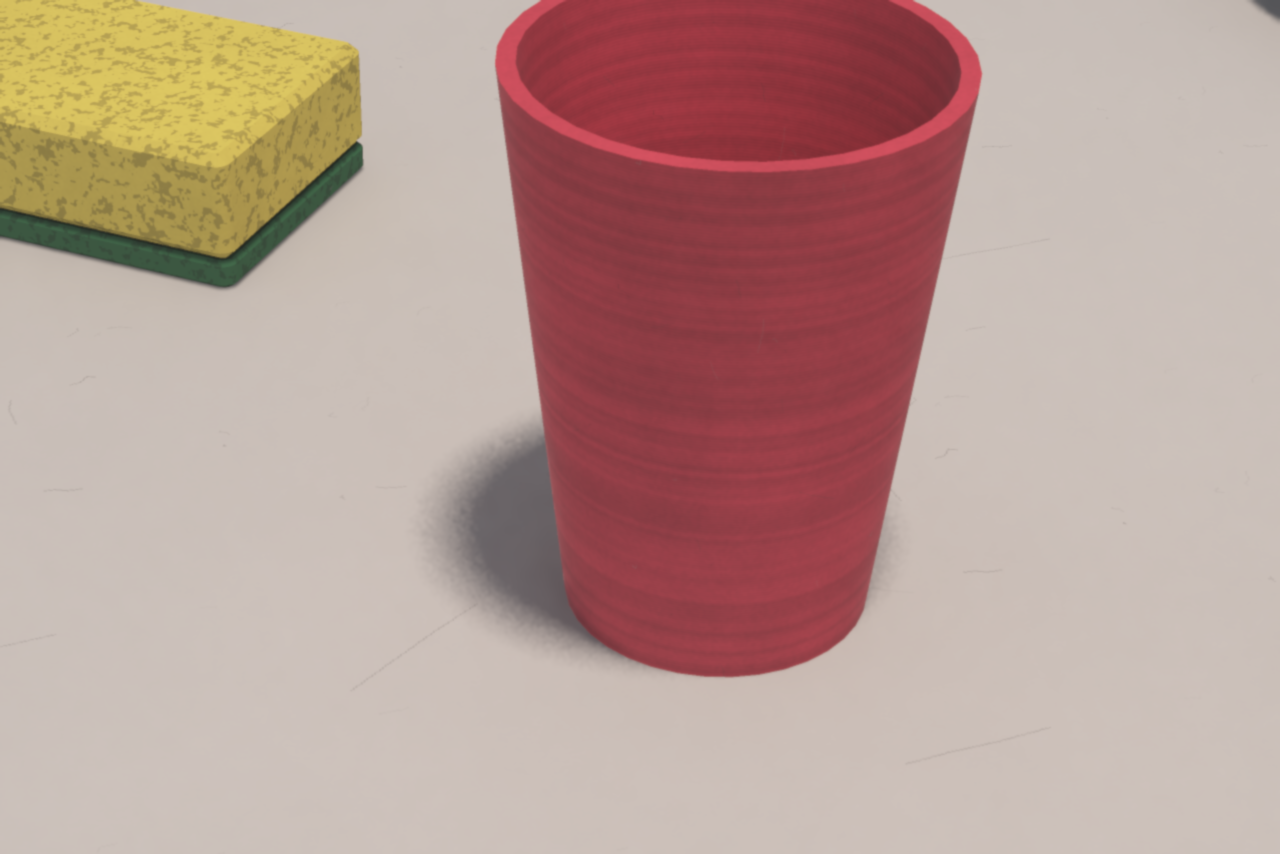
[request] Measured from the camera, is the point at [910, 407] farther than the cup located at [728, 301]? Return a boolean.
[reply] true
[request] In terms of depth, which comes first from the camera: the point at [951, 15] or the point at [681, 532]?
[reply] the point at [681, 532]
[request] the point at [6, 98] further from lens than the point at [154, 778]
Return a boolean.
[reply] true
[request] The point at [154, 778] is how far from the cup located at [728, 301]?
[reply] 11.2 centimetres
